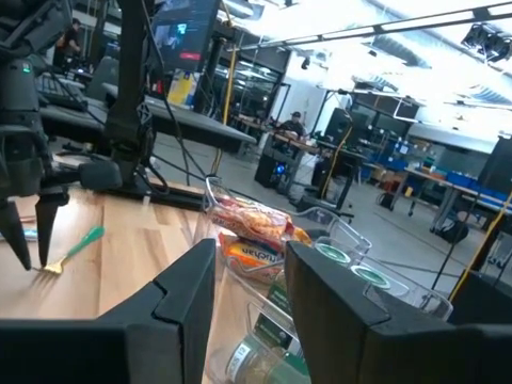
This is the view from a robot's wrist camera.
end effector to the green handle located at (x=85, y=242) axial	0.290 metres
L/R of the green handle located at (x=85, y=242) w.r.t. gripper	left
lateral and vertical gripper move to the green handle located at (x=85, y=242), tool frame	left 0.184 metres, then down 0.157 metres
